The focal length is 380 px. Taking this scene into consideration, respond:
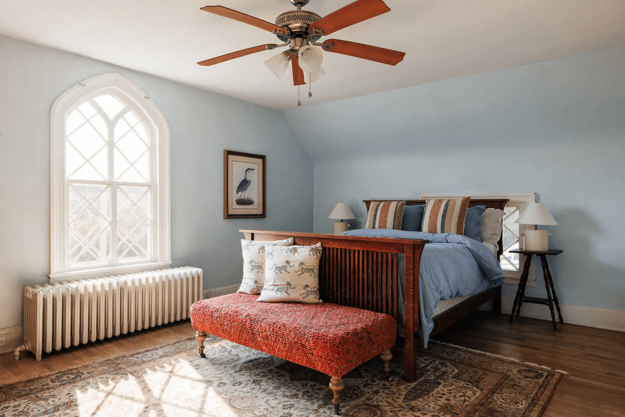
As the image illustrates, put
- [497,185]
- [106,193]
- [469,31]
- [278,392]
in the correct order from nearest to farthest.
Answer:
1. [278,392]
2. [469,31]
3. [106,193]
4. [497,185]

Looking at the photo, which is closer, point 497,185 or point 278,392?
point 278,392

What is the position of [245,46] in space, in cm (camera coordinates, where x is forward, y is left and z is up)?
(304, 53, 129)

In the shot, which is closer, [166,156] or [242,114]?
[166,156]

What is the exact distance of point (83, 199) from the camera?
3.35 meters

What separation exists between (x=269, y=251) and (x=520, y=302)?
8.53ft

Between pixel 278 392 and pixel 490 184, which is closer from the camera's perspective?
pixel 278 392

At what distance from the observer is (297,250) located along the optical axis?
2.76 m

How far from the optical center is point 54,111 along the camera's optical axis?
3.11 metres

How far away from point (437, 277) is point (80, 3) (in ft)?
9.56

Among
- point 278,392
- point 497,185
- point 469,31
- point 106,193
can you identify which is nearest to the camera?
point 278,392

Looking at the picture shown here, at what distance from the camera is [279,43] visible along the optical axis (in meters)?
3.09

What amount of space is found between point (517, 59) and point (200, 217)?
342 centimetres

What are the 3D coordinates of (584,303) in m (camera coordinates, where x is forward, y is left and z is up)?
(3.64, -2.60, -0.91)

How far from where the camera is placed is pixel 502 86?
362cm

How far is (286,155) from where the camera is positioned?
17.4 ft

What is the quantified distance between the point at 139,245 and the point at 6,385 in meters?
1.57

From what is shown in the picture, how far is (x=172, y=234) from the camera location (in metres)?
3.91

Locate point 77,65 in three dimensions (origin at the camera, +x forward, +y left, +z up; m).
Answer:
(3.24, 2.00, 1.21)

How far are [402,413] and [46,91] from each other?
348cm

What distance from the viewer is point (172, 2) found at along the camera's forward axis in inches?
92.7

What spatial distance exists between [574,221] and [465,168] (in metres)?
1.19

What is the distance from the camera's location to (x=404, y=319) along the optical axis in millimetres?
2416
